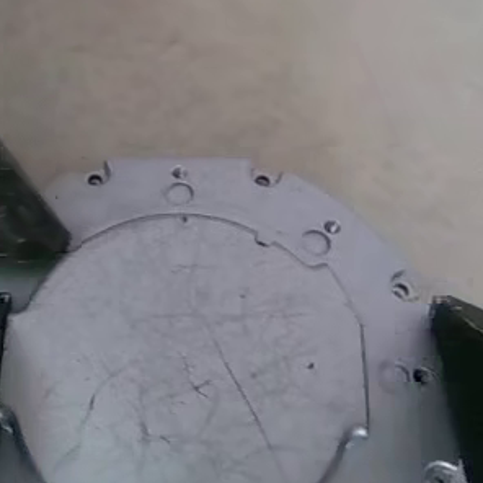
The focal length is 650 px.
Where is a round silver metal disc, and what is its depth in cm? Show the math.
Pixel: (222, 416)
Edge pixels: (0, 388), (439, 388)
Size in pixels = 439 - 0 = 439 px
Actual size ≈ 6.6 cm
Depth = focal length × actual size / size in pixels = 650 × 6.6 / 439 = 9.8 cm
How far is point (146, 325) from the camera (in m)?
0.100
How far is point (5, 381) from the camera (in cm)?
9.7
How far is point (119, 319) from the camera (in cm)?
10.1
